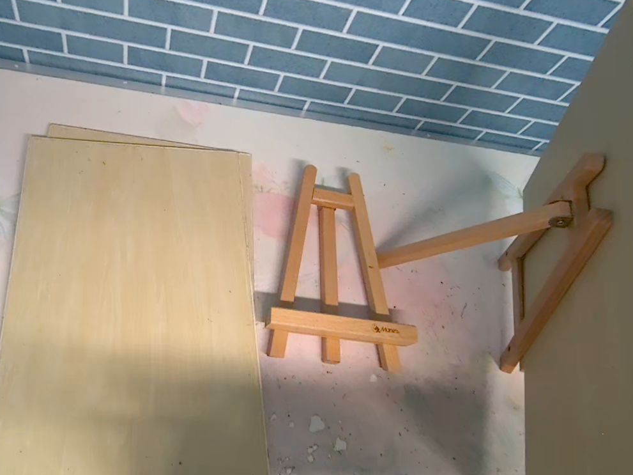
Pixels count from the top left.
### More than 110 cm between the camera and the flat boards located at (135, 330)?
no

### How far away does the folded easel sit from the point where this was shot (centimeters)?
Somewhere near 62.8 cm.

